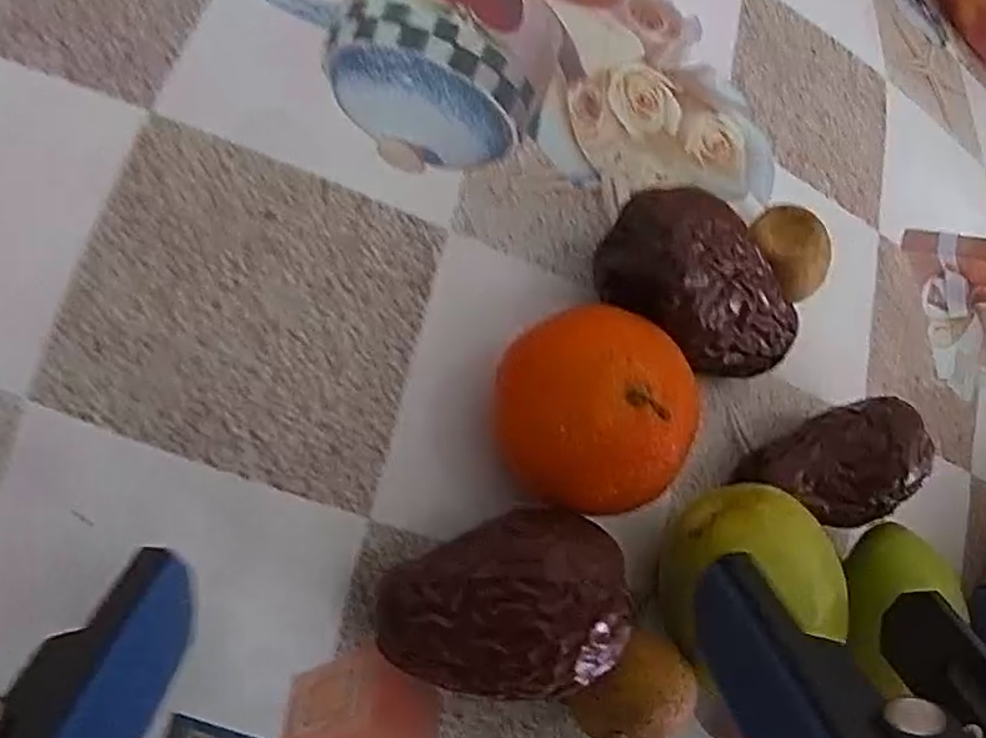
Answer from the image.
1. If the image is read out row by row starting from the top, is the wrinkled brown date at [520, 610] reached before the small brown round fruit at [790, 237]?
no
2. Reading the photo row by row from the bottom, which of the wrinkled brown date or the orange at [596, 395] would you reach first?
the wrinkled brown date
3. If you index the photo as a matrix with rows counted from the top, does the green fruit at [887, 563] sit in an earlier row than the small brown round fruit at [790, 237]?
no
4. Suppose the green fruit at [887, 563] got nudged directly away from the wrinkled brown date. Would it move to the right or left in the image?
right
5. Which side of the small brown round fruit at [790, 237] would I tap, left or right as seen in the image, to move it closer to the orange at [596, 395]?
right
